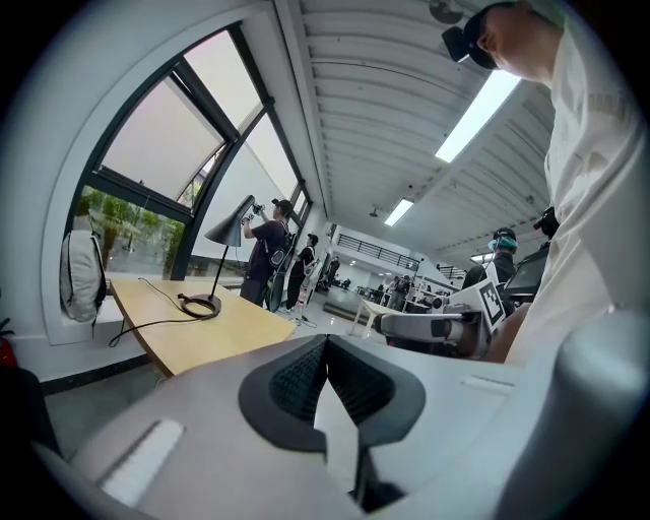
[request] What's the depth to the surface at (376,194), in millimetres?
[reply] 3035
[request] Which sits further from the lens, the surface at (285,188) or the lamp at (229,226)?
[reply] surface at (285,188)
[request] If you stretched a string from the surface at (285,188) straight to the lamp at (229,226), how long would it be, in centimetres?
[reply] 232.7
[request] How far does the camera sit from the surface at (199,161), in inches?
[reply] 39.5
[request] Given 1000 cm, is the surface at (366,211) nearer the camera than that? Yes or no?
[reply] yes
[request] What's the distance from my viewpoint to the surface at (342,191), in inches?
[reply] 134.5
